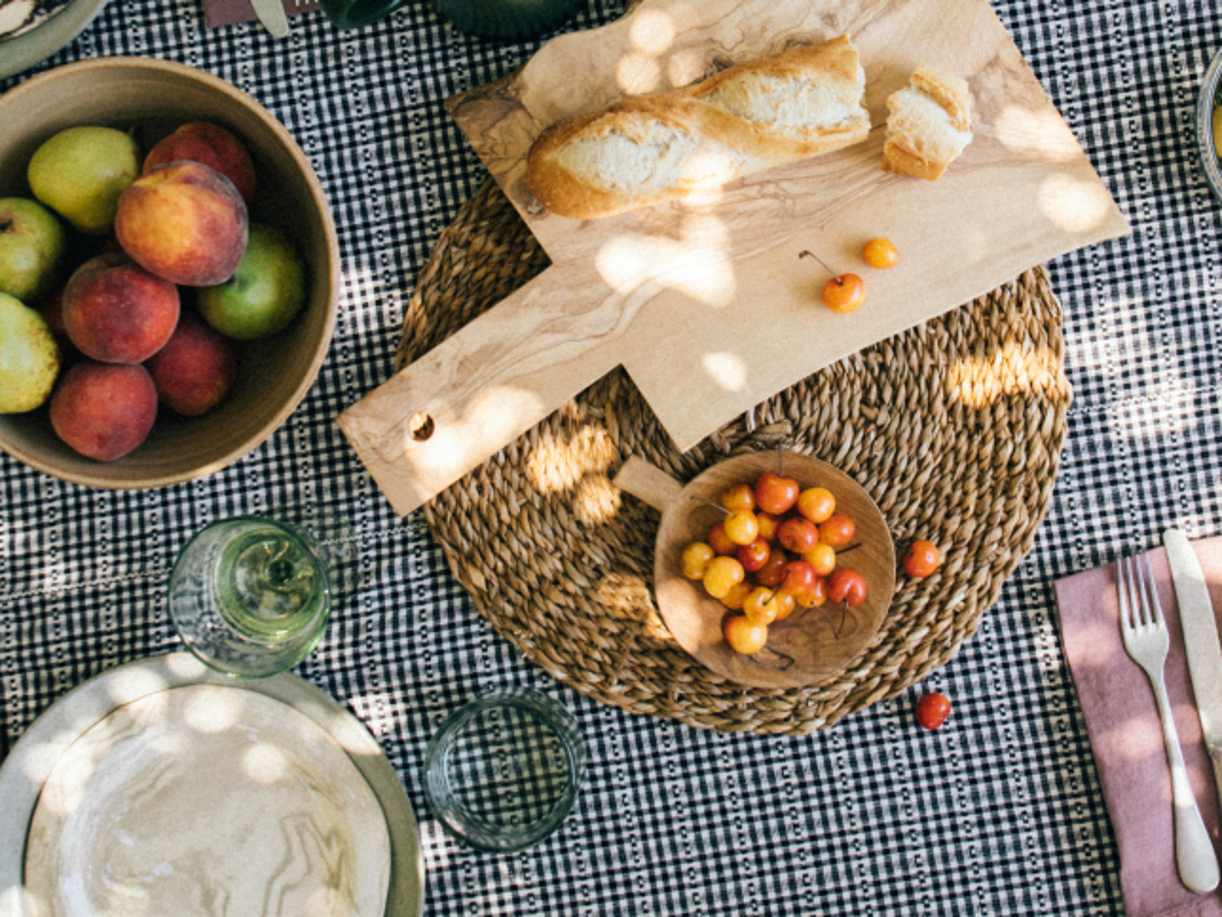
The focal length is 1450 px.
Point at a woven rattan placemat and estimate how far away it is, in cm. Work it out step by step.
Location: (856, 416)
Opposite edges: (427, 509), (1054, 471)
Span in pixels = √((1054 - 427)² + (509 - 471)²) = 628 px
Actual span ≈ 36.3 cm
Depth = focal length × actual span / span in pixels = 1450 × 36.3 / 628 = 83.8 cm
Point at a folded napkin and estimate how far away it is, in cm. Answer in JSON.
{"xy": [1147, 754], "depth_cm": 84.7}
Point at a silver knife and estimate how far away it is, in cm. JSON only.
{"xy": [1215, 718], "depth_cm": 84.3}
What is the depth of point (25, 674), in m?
0.859
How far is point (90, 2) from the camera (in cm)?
82.4
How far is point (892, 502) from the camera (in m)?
0.839
